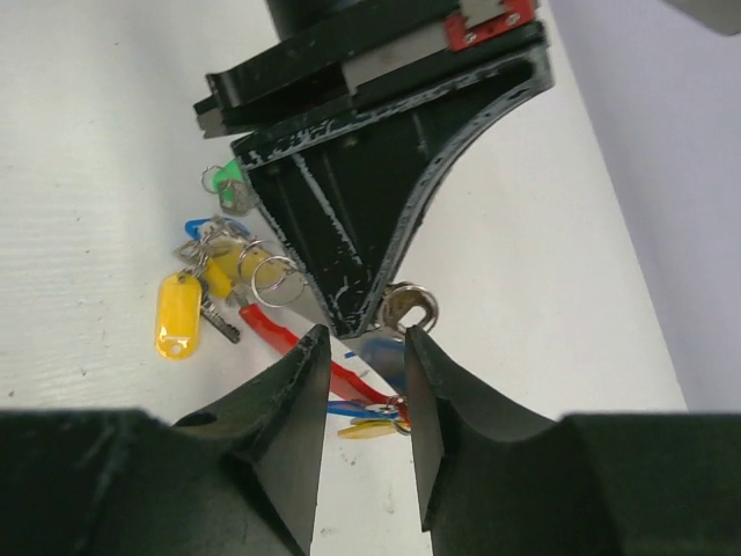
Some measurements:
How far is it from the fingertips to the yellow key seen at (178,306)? 14.4 centimeters
